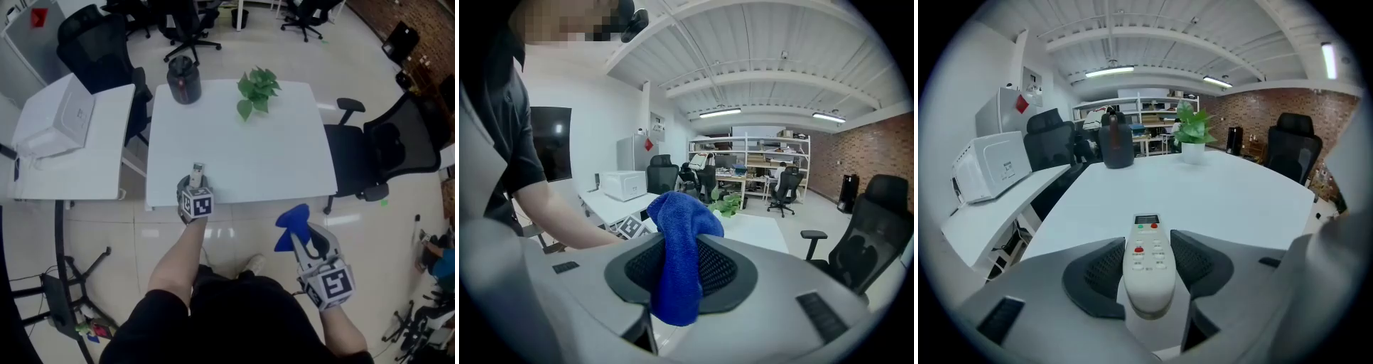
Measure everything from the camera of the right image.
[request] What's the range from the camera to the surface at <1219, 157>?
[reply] Approximately 49.7 centimeters
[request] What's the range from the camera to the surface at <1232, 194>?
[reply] Approximately 21.5 centimeters
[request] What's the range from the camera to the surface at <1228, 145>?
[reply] Approximately 344.6 centimeters
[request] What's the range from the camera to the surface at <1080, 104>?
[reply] Approximately 230.0 centimeters
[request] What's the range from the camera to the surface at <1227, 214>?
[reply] Approximately 16.5 centimeters
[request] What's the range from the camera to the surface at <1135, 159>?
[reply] Approximately 53.6 centimeters
